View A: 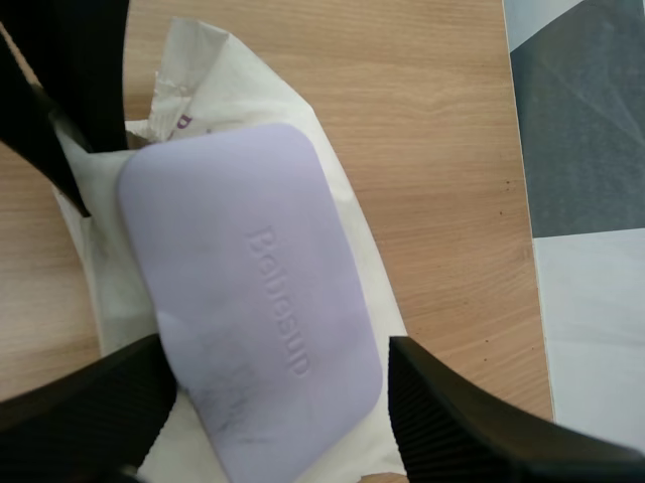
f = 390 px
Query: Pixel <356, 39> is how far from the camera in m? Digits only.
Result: 0.241
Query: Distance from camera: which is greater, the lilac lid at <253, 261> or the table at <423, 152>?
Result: table
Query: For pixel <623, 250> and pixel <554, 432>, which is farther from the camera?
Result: pixel <623, 250>
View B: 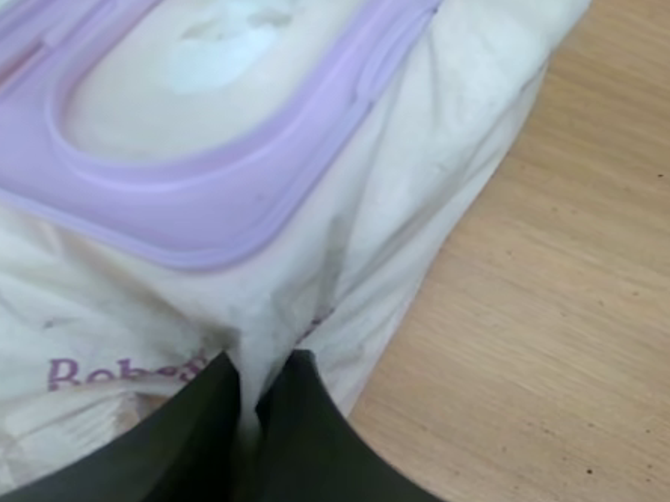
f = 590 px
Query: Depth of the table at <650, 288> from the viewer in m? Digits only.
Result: 0.188
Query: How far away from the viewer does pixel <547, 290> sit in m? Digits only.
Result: 0.184
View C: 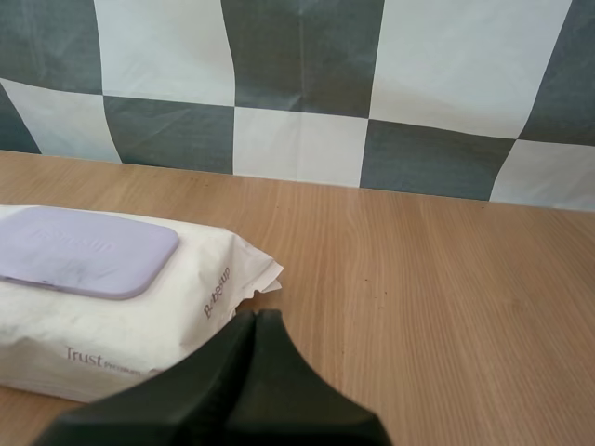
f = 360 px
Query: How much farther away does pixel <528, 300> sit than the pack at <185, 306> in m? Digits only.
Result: 0.108
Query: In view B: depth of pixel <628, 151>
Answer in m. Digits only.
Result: 0.213
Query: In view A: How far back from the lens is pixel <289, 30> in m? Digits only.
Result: 0.222
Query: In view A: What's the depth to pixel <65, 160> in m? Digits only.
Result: 0.110
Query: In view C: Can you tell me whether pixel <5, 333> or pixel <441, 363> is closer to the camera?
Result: pixel <5, 333>
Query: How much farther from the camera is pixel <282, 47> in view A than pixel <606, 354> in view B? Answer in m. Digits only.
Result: 0.043
